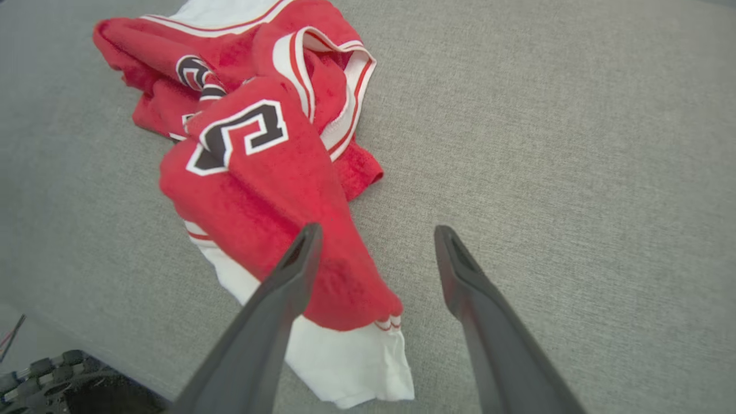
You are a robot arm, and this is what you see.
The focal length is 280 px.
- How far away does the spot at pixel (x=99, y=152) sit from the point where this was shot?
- 22.0 centimeters
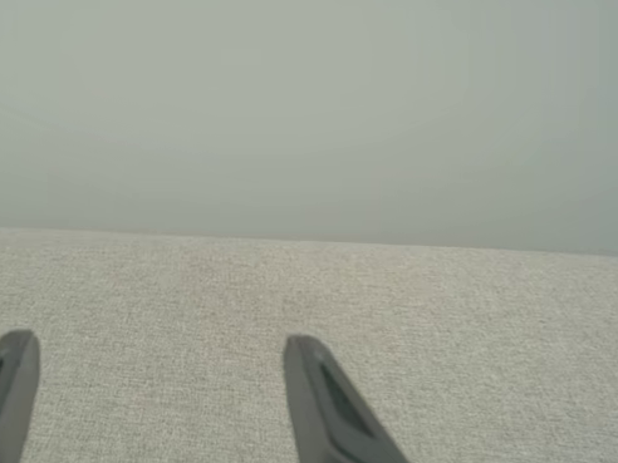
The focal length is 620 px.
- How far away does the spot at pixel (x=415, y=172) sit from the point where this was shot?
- 67.3 centimeters
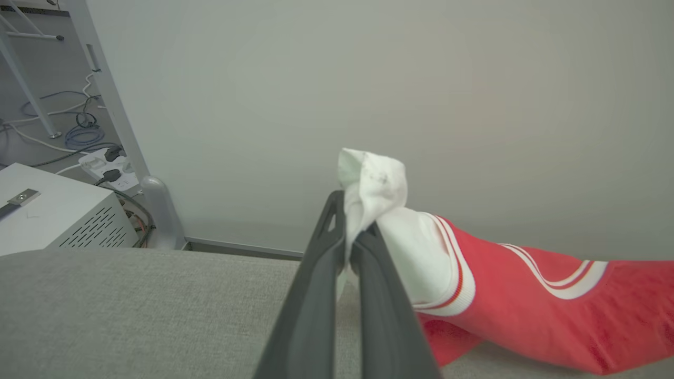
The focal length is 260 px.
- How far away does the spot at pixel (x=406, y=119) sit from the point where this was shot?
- 32.2 centimeters
